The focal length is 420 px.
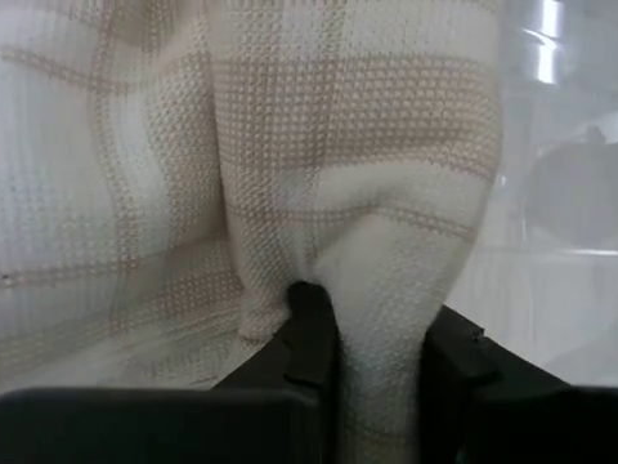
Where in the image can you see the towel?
[376,309]

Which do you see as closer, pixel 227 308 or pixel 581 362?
pixel 227 308

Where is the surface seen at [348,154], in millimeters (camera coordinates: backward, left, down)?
(-98, -9, -18)

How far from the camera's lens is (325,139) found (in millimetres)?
98

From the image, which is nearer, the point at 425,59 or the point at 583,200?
the point at 425,59

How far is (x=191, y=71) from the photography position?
109mm

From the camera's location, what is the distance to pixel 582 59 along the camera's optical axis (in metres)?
0.161

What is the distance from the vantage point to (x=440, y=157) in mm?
90

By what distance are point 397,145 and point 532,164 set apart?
8.7 centimetres

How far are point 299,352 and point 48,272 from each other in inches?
2.61

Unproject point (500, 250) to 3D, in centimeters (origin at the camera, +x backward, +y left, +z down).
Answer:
(-14.9, -7.0, 0.7)

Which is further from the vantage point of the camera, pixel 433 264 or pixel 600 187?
pixel 600 187

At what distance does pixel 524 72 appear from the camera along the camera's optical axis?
5.90 inches

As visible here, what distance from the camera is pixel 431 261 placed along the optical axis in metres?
0.084

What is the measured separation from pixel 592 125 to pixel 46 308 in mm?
199

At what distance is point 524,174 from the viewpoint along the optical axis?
15.2 centimetres

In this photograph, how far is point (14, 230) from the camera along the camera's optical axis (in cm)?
9.5

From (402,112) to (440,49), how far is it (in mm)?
16
